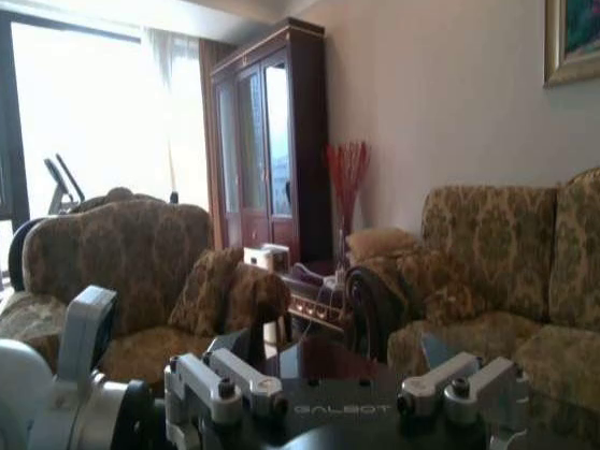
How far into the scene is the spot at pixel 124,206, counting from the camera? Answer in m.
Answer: 2.041 m.
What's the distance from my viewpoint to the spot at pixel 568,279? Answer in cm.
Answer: 164.2 cm.
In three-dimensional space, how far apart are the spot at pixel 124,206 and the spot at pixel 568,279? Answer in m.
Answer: 2.361 m.
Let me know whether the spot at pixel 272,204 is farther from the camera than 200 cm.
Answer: Yes.
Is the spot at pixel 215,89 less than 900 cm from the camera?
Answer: Yes.
